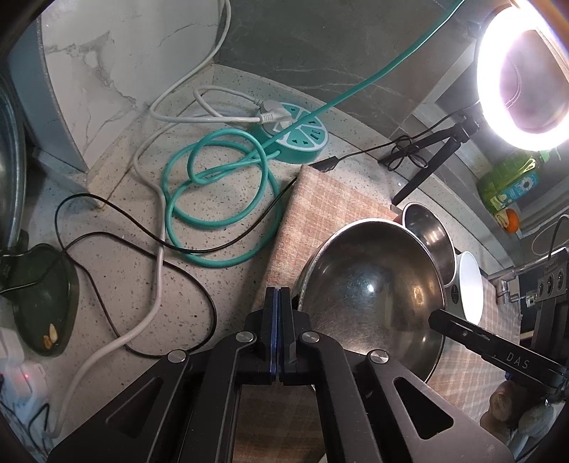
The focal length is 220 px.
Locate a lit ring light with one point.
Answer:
(526, 71)

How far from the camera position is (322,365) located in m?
0.063

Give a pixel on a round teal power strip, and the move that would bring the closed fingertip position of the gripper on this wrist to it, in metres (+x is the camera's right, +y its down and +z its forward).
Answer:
[299,139], offset (0.027, -0.173, 0.159)

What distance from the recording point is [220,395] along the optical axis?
0.048 m

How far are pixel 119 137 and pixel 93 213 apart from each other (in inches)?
3.75

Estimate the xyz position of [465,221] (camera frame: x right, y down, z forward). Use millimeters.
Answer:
(476, -38, 413)

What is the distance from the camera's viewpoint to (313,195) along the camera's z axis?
24.8 centimetres

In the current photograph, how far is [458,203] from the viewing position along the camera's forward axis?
0.381 m

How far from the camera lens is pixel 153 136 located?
238mm

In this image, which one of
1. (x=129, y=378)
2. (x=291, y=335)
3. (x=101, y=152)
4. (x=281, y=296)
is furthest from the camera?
(x=101, y=152)

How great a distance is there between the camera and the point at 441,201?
0.397 meters

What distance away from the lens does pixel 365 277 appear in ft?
0.553

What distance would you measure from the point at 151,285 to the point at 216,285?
0.226ft

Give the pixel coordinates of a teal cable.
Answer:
(221, 199)

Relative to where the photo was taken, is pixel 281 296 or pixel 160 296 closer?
pixel 281 296

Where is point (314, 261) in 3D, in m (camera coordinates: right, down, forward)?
(0.020, 0.015, 0.128)

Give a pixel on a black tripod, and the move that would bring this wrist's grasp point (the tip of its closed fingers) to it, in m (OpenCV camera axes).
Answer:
[434,160], offset (0.243, -0.154, 0.136)

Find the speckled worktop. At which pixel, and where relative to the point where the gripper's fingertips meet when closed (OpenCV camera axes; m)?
[123,252], offset (-0.168, -0.018, 0.060)

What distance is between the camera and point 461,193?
0.368m

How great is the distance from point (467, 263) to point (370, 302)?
0.199 metres

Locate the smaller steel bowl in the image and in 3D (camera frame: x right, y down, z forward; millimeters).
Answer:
[427, 235], at (201, -1, 251)

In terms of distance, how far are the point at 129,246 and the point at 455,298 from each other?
0.384 metres

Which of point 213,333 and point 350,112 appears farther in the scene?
point 350,112
